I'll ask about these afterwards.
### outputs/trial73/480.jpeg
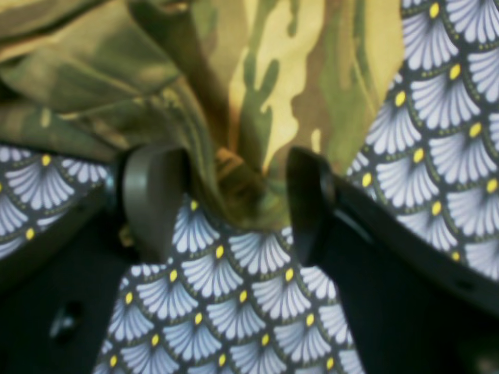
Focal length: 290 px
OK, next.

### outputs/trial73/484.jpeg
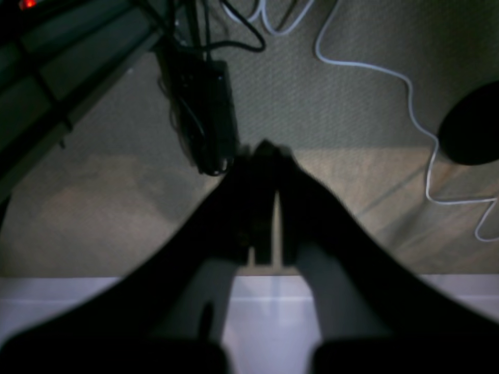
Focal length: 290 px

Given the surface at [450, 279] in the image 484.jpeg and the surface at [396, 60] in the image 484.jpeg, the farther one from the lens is the surface at [450, 279] in the image 484.jpeg.
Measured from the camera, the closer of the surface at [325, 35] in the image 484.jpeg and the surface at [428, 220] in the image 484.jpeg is the surface at [325, 35] in the image 484.jpeg.
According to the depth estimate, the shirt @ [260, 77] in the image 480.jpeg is 13cm from the camera.
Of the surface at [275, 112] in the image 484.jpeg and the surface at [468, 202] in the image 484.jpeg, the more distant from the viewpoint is the surface at [468, 202] in the image 484.jpeg.
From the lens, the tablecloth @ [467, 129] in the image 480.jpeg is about 14cm away.
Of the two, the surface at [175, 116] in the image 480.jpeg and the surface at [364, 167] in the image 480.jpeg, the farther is the surface at [364, 167] in the image 480.jpeg.
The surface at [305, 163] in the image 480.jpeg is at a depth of 9cm.
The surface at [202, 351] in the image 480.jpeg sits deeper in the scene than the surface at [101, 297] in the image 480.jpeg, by 8cm.
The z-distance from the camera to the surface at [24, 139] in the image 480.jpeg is 12cm.
